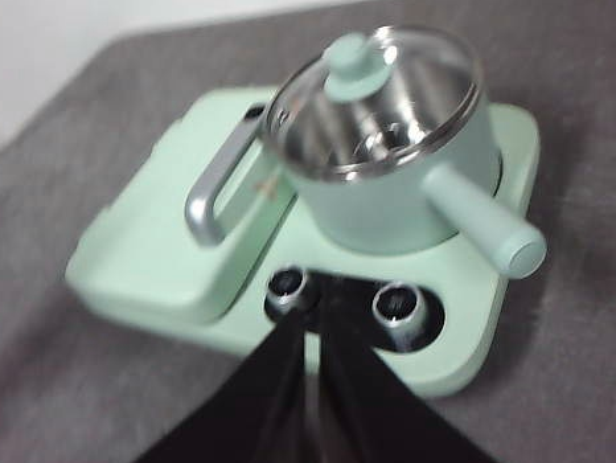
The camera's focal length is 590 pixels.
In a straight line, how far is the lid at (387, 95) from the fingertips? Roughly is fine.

roughly 32 cm

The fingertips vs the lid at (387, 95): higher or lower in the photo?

lower

